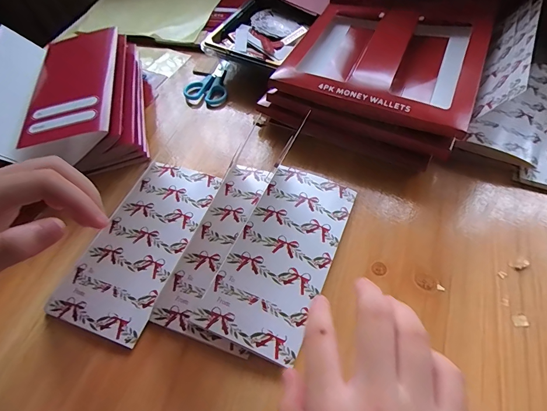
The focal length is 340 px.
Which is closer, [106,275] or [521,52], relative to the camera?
[106,275]

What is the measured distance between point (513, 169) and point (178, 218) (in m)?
0.336

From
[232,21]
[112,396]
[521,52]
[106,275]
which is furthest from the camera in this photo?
[232,21]

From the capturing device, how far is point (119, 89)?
35.6 cm

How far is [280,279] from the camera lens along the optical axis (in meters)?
0.277

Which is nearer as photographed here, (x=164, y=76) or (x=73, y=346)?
(x=73, y=346)

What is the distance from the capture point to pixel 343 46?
16.16 inches

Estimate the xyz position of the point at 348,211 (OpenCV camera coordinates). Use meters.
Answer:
(0.071, 0.006, 0.322)

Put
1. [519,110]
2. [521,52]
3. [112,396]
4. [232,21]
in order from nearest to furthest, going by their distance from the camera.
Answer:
1. [112,396]
2. [521,52]
3. [519,110]
4. [232,21]

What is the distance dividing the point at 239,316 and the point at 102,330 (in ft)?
0.352

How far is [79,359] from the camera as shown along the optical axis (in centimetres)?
25.8

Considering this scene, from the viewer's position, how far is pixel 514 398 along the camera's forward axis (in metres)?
0.234

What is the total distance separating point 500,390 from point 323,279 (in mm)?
142

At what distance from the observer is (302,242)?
29.8 cm

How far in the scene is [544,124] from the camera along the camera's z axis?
36.5 cm

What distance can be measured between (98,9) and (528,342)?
688mm

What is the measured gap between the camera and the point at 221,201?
33.2 centimetres

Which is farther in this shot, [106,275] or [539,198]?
[539,198]

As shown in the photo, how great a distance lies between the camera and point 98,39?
40.8cm

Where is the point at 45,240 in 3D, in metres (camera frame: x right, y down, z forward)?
(-0.118, 0.018, 0.176)

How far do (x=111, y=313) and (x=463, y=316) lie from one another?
0.278 m

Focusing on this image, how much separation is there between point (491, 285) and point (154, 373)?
27.5 centimetres

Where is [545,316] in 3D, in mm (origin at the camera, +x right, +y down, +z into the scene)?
(212, 86, 265)
